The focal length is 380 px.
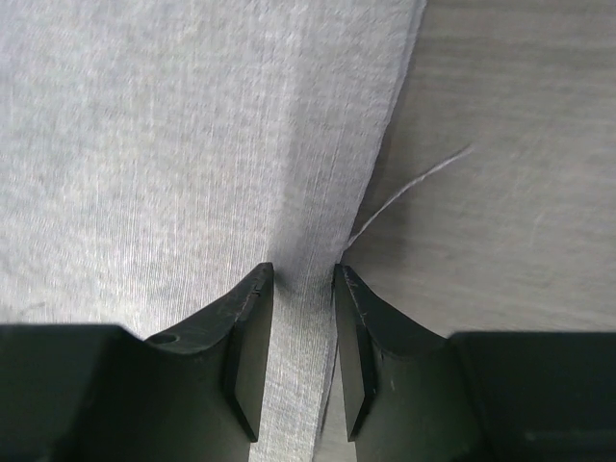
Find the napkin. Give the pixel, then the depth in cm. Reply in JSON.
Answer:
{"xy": [192, 125], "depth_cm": 14.0}

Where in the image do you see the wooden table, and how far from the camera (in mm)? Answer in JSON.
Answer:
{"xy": [520, 192], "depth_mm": 123}

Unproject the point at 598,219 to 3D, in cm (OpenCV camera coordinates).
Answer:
(9.3, -0.3, 12.0)

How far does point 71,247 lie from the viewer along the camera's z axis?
0.177m

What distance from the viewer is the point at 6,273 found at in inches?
7.82

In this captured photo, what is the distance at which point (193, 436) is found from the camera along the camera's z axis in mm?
60

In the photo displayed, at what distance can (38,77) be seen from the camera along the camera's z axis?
150 millimetres

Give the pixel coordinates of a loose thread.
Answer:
(411,185)

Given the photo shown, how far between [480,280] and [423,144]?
0.177 feet

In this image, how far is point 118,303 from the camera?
0.589 ft

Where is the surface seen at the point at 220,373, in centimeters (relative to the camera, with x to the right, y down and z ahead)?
(-1.5, 2.5, 6.4)

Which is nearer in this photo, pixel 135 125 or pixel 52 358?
pixel 52 358

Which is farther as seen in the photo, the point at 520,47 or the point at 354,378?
the point at 520,47

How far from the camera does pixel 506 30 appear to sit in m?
0.109

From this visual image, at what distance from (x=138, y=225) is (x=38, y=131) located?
5.8 cm

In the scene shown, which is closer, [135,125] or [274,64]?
[274,64]

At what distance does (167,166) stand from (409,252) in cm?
10.0

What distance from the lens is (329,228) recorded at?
0.141 metres

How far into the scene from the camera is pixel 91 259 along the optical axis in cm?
17.6

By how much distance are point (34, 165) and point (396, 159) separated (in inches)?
6.17
